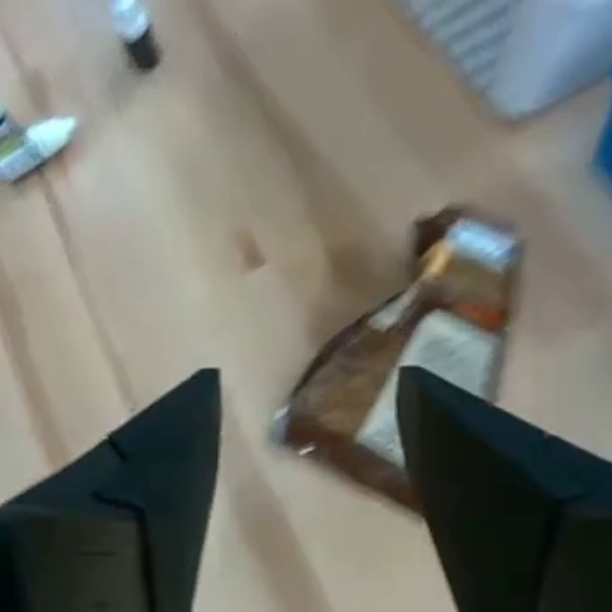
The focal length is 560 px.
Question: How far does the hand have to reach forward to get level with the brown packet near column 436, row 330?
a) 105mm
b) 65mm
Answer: a

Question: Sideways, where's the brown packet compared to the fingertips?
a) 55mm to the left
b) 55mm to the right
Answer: b

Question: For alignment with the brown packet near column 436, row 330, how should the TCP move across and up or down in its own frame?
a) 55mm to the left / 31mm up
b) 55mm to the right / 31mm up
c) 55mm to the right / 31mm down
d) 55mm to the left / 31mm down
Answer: c

